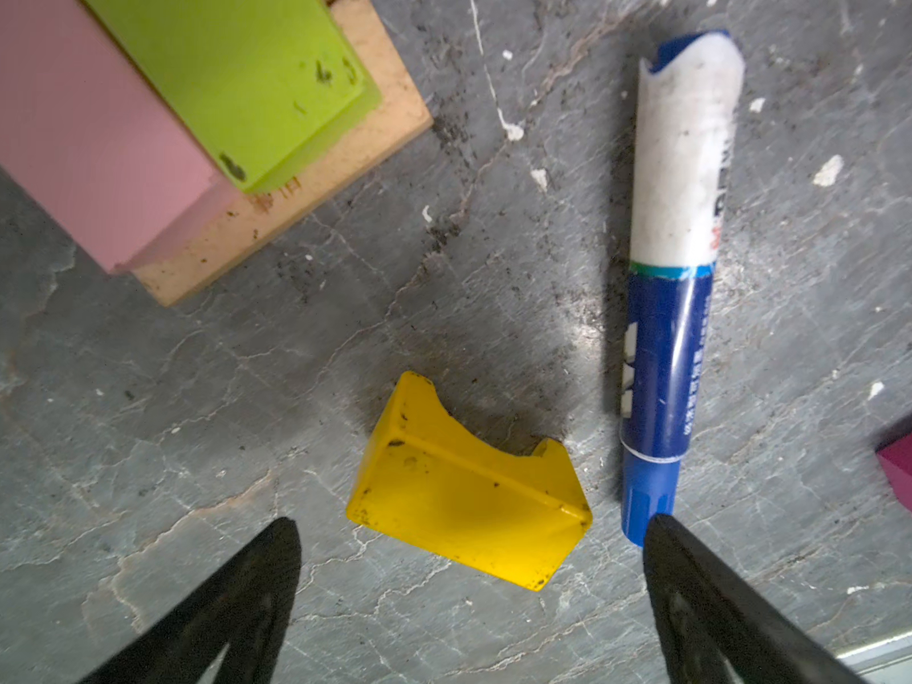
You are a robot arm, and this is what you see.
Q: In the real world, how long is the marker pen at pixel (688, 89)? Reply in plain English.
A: Measured end to end, the marker pen at pixel (688, 89) is approximately 12.6cm.
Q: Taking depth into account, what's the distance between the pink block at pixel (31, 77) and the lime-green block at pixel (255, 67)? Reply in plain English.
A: In the real scene, the pink block at pixel (31, 77) and the lime-green block at pixel (255, 67) are separated by 3.6cm, point to point.
